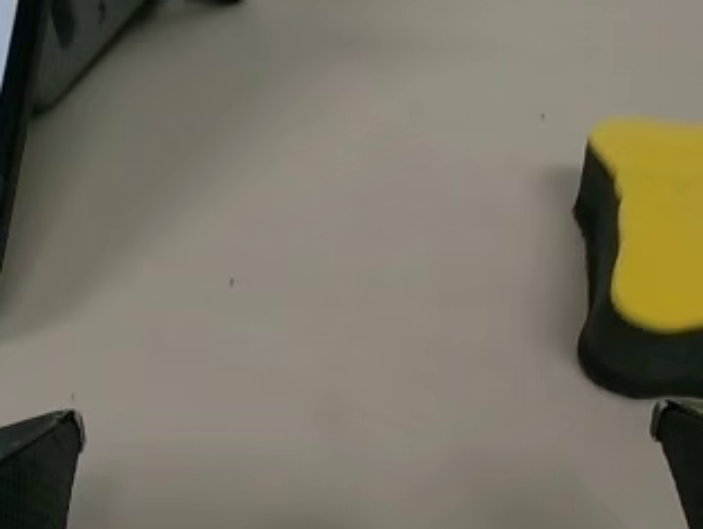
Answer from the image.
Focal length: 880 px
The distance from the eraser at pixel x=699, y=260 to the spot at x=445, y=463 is 6.1cm.
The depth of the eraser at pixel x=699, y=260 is 16.7cm.
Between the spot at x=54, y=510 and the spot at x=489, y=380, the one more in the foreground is the spot at x=54, y=510.
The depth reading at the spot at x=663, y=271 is 16.5cm.
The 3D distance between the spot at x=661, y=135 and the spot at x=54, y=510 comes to 15.2cm.
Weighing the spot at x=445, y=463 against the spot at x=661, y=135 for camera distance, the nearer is the spot at x=445, y=463.
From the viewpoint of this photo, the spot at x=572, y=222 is 20.0cm away.
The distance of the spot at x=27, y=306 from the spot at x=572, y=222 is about 11.8cm.
